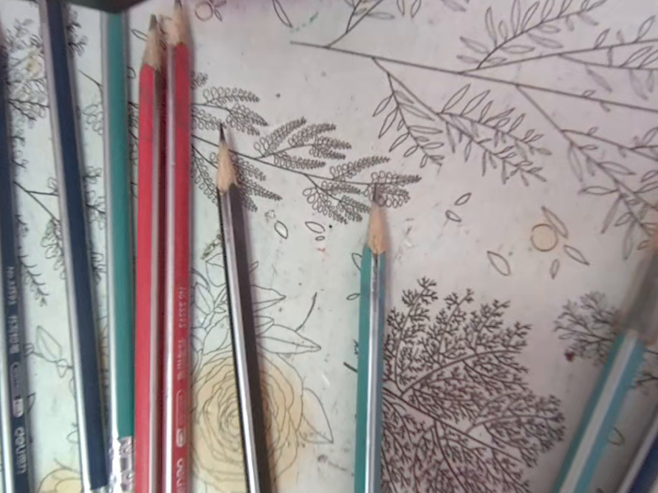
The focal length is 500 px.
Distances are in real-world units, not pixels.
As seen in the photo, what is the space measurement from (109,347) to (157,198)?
4.3cm

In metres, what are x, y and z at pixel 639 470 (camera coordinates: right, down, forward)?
(0.081, 0.054, 0.126)

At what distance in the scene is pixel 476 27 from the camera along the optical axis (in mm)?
151

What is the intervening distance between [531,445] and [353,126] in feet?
0.323

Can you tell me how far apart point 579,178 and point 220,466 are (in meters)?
0.128

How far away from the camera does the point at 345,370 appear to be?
0.142m

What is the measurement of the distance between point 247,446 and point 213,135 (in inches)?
3.43

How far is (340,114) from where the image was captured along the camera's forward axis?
153mm

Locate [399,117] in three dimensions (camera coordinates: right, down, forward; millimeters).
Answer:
(21, -36, 150)

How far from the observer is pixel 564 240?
0.139 meters

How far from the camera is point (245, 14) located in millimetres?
161

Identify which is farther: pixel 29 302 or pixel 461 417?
pixel 29 302

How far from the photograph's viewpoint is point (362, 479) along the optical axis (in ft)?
0.443

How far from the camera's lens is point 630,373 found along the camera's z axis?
5.12 inches

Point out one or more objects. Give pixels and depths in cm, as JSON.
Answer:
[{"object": "teal pencil", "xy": [368, 408], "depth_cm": 13.8}]

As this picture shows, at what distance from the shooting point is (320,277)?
147 mm
